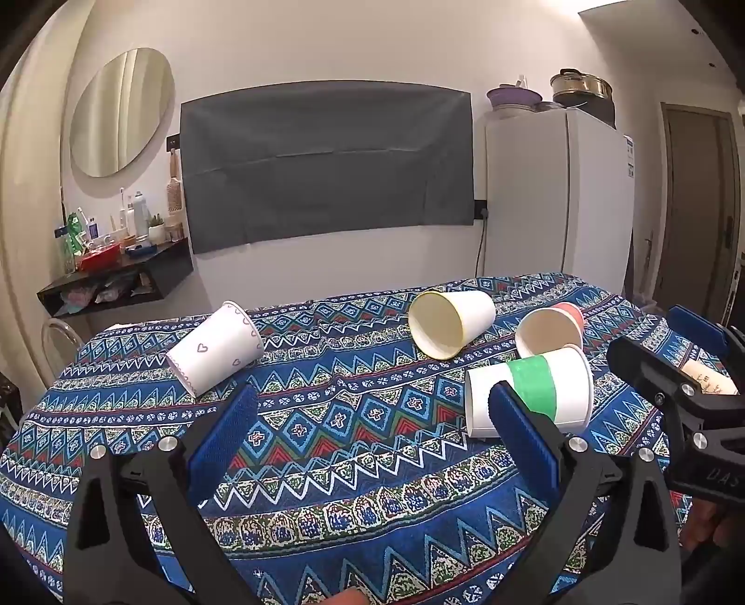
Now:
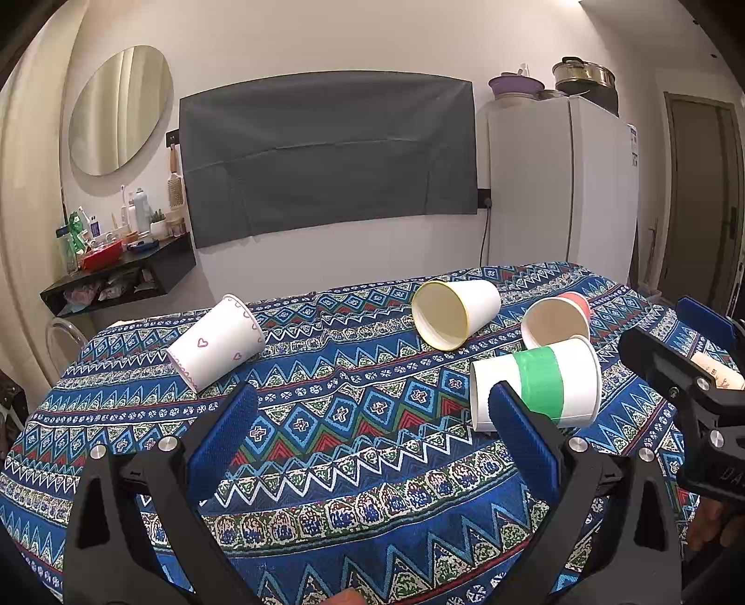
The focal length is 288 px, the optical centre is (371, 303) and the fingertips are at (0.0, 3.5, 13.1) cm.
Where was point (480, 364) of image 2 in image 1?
[475, 373]
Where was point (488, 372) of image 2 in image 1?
[483, 381]
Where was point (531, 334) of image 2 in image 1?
[525, 344]
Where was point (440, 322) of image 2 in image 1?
[436, 332]
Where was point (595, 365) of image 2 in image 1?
[587, 373]
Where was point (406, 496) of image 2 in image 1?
[403, 500]
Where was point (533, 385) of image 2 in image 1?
[526, 393]
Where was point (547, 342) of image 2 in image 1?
[541, 351]
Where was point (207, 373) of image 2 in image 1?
[206, 378]
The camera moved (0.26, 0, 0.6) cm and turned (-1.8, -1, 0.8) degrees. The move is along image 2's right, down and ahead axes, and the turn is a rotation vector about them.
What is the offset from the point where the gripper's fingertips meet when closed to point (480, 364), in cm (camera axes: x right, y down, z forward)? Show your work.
Same point in image 1: (475, 373)
Lens distortion: small
With the camera's turn undone = (475, 373) rotated by (1.8, 1, -0.8) degrees = (481, 362)
Disparity in y = 362 - 364 = -2 px, too small to triangulate
Depth by eye: about 18.4 cm
Right of the camera: about 7.5 cm
Down from the camera: about 4.2 cm
From the fingertips = (right, down, depth) - fingertips = (7.5, 4.2, 18.4) - (0.0, 3.5, 13.1) = (7.5, 0.7, 5.3) cm
Would closing now pinch that exact spot? no
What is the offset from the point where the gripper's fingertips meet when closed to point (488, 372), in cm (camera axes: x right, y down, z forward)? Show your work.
Same point in image 1: (483, 381)
Lens distortion: small
With the camera's turn undone = (483, 381) rotated by (1.8, 1, -0.8) degrees = (489, 370)
Disparity in y = 370 - 372 = -2 px, too small to triangulate
Depth by eye: about 17.5 cm
Right of the camera: about 7.8 cm
Down from the camera: about 4.6 cm
From the fingertips = (right, down, depth) - fingertips = (7.8, 4.6, 17.5) - (0.0, 3.5, 13.1) = (7.8, 1.1, 4.4) cm
Would closing now pinch that exact spot? no
